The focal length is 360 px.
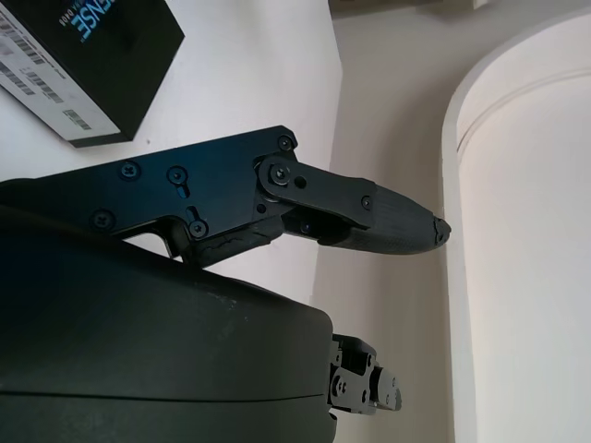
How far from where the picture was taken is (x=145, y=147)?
0.268m

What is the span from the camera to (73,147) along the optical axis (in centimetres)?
21.6
